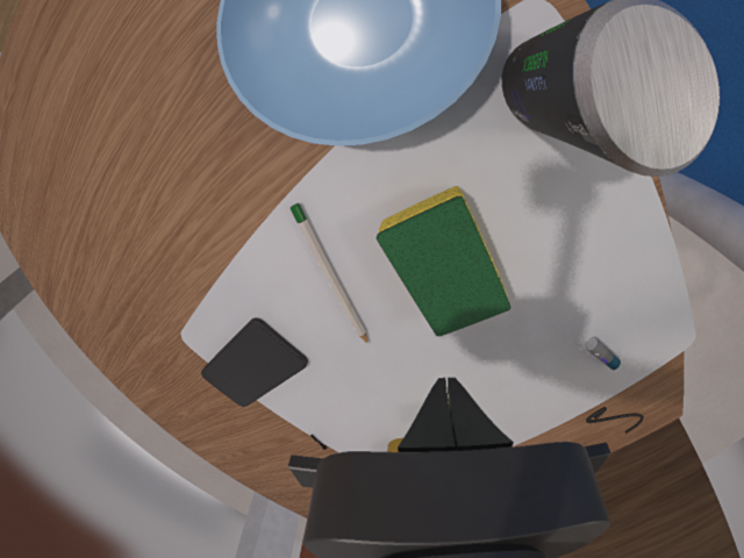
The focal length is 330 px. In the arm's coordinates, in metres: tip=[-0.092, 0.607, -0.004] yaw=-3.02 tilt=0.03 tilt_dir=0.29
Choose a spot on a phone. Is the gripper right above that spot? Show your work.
Phone: pixel (254, 363)
Going straight down, the gripper lands at: (441, 280)
Offset right in the image ~ -0.188 m
Offset up in the image ~ -0.113 m
Image right, in the arm's axes = (cos(yaw), sin(yaw)) = (cos(-3.02), sin(-3.02)) = (-0.993, -0.121)
Image up, in the arm's axes = (-sin(yaw), cos(yaw)) = (0.121, -0.993)
Move = offset right * image right + offset up * image up = -0.188 * (-0.993, -0.121) + (-0.113) * (0.121, -0.993) = (0.173, 0.135) m
Target = tip + move = (-0.092, 0.607) + (0.173, 0.135) = (0.081, 0.742) m
Length of the move = sqrt(0.173**2 + 0.135**2) = 0.219 m
Lined up (within 0.02 m)? 0.219 >= 0.02, so no
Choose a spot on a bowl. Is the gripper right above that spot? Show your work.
Bowl: pixel (352, 62)
Going straight down, the gripper lands at: (441, 280)
Offset right in the image ~ -0.055 m
Offset up in the image ~ 0.143 m
Image right, in the arm's axes = (cos(yaw), sin(yaw)) = (cos(-3.02), sin(-3.02)) = (-0.993, -0.121)
Image up, in the arm's axes = (-sin(yaw), cos(yaw)) = (0.121, -0.993)
Move = offset right * image right + offset up * image up = -0.055 * (-0.993, -0.121) + 0.143 * (0.121, -0.993) = (0.072, -0.135) m
Target = tip + move = (-0.092, 0.607) + (0.072, -0.135) = (-0.020, 0.472) m
Length of the move = sqrt(0.072**2 + (-0.135)**2) = 0.153 m
Lined up (within 0.02 m)? 0.153 >= 0.02, so no
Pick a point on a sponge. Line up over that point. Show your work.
Sponge: pixel (444, 262)
Going straight down, the gripper lands at: (441, 280)
Offset right in the image ~ 0.002 m
Offset up in the image ~ 0.014 m
Image right, in the arm's axes = (cos(yaw), sin(yaw)) = (cos(-3.02), sin(-3.02)) = (-0.993, -0.121)
Image up, in the arm's axes = (-sin(yaw), cos(yaw)) = (0.121, -0.993)
Move = offset right * image right + offset up * image up = 0.002 * (-0.993, -0.121) + 0.014 * (0.121, -0.993) = (0.000, -0.014) m
Target = tip + move = (-0.092, 0.607) + (0.000, -0.014) = (-0.092, 0.593) m
Length of the move = sqrt(0.000**2 + (-0.014)**2) = 0.014 m
Lined up before the move (within 0.02 m)? 0.014 < 0.02, so yes
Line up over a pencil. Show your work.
Pencil: pixel (327, 270)
Going straight down, the gripper lands at: (441, 280)
Offset right in the image ~ -0.086 m
Offset up in the image ~ -0.005 m (as if seen from straight overhead; perspective puts the point's pixel above the landing spot)
Image right, in the arm's axes = (cos(yaw), sin(yaw)) = (cos(-3.02), sin(-3.02)) = (-0.993, -0.121)
Image up, in the arm's axes = (-sin(yaw), cos(yaw)) = (0.121, -0.993)
Move = offset right * image right + offset up * image up = -0.086 * (-0.993, -0.121) + (-0.005) * (0.121, -0.993) = (0.085, 0.015) m
Target = tip + move = (-0.092, 0.607) + (0.085, 0.015) = (-0.007, 0.622) m
Length of the move = sqrt(0.085**2 + 0.015**2) = 0.086 m
Lined up before the move (within 0.02 m)? 0.086 >= 0.02, so no
